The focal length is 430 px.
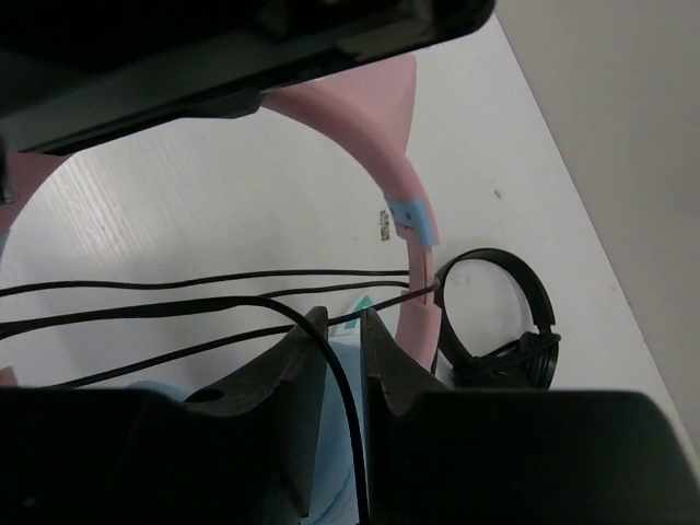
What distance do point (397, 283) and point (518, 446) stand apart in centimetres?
37.0

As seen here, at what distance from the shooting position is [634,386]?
57.0 cm

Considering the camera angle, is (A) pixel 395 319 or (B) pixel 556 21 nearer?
(A) pixel 395 319

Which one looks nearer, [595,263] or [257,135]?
[257,135]

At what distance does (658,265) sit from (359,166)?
1.345ft

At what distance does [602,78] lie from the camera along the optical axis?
19.46 inches

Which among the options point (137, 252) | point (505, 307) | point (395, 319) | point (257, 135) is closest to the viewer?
point (137, 252)

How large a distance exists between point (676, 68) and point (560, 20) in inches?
5.49

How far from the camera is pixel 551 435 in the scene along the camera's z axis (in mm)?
31

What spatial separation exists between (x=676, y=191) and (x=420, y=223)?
1.528 feet

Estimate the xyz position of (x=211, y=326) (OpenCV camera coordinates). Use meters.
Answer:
(-0.113, 0.051, 0.328)

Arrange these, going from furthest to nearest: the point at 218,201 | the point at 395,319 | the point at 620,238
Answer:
the point at 620,238, the point at 395,319, the point at 218,201

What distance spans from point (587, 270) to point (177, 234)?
19.63 inches

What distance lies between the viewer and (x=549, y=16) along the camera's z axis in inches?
20.07

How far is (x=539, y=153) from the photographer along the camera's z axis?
55.3 centimetres

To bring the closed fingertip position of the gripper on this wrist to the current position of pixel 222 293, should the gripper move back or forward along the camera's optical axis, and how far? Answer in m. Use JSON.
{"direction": "forward", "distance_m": 0.187}

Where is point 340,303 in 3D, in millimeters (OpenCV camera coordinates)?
(-17, 39, 382)

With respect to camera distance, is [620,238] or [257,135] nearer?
[257,135]

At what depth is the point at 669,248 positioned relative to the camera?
51.9 cm

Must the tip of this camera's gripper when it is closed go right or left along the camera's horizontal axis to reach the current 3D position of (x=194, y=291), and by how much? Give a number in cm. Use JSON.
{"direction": "left", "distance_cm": 12.0}

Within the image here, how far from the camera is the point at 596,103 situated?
51.1cm

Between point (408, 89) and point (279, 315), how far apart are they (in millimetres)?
237

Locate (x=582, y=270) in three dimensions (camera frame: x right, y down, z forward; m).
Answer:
(0.290, 0.015, 0.556)

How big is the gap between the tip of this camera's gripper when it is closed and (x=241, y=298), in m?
0.207

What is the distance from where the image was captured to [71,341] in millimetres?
284

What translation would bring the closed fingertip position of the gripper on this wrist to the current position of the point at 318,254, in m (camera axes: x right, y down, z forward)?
(-0.030, -0.024, 0.232)

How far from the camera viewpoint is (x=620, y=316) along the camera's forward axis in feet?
1.900
